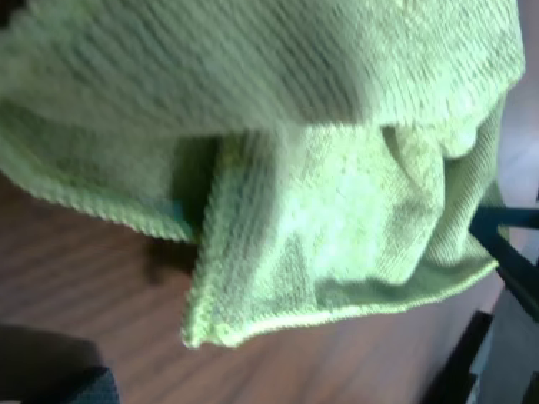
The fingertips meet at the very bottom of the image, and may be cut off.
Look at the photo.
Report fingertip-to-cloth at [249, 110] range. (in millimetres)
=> Around 58 millimeters to the cloth at [249, 110].
